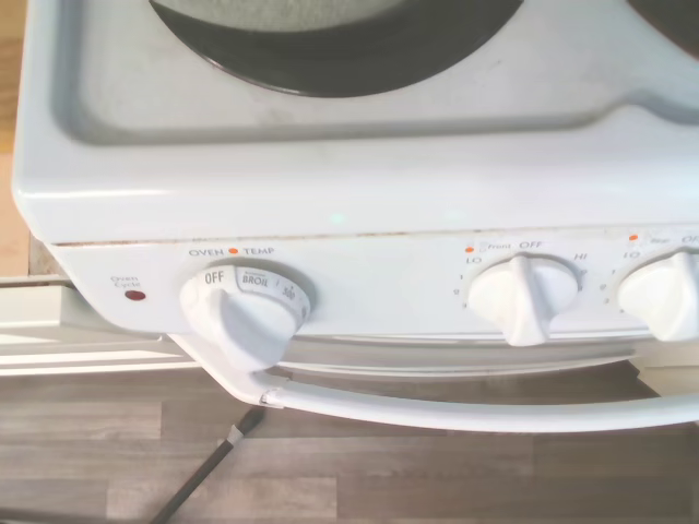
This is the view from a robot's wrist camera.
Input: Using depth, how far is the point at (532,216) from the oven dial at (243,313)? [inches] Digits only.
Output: 5.3
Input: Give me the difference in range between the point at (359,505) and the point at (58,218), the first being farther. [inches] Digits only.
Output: 34.1
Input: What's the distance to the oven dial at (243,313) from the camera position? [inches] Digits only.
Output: 11.7
